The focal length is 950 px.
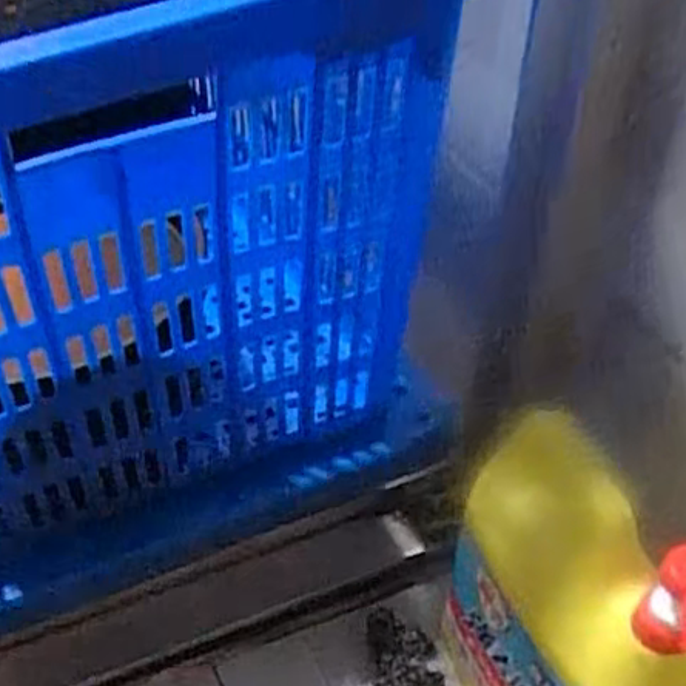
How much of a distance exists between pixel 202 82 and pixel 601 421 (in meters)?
0.469

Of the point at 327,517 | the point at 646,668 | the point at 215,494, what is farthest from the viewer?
the point at 327,517

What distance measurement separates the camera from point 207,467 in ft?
2.048

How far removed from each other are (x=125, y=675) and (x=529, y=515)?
34.9cm

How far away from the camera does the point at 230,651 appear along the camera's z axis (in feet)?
2.416

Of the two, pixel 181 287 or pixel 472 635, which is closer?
pixel 181 287

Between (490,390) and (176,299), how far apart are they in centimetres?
34.7

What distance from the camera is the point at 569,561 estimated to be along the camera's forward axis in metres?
0.554

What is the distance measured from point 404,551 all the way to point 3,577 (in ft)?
1.105

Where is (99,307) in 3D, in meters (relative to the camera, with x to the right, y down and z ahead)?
(-0.131, -0.018, 0.502)

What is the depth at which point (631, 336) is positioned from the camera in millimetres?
755

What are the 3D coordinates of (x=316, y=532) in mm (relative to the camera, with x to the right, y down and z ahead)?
(-22, 159, 779)

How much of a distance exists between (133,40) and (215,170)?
0.337 feet

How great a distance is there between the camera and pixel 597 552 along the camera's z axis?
537 millimetres

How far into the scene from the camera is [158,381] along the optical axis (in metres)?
0.559

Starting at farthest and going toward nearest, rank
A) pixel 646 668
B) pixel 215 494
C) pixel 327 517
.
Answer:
pixel 327 517 > pixel 215 494 > pixel 646 668

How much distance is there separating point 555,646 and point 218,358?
26.6cm

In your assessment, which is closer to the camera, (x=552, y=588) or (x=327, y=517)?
(x=552, y=588)

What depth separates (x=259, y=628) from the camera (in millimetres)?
747

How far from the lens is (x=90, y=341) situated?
1.686ft

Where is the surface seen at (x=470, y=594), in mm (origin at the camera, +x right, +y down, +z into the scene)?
(88, 176, 657)

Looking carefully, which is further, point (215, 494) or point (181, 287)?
point (215, 494)

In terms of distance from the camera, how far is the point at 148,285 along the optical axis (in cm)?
51.7
